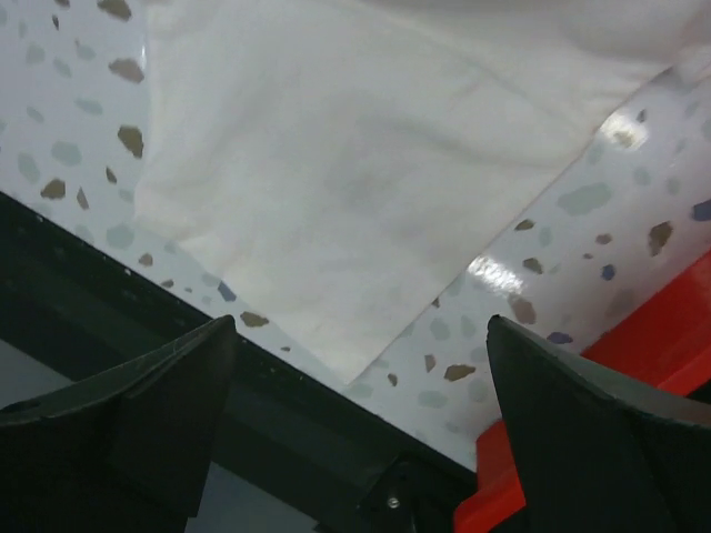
Q1. What's nearer the camera in this picture, pixel (144, 402) or pixel (133, 38)?
A1. Pixel (144, 402).

Q2. Tell me the distance from the viewpoint to pixel (280, 184). Roughly is fine.
A2. About 257 mm.

Q3. From the camera's viewpoint, is pixel (674, 68) closer in than pixel (324, 444)?
A3. Yes.

